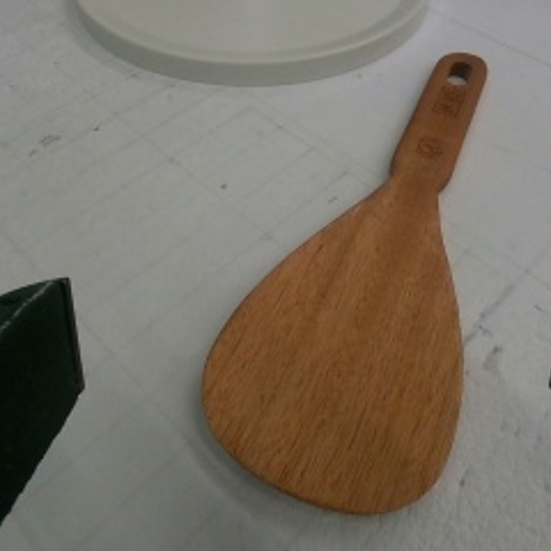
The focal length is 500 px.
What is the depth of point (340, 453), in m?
0.138
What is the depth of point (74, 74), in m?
0.247
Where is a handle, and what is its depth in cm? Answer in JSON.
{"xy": [425, 157], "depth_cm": 20.2}
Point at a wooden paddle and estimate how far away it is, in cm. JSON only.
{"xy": [331, 391], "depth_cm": 14.8}
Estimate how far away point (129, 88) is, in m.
0.241
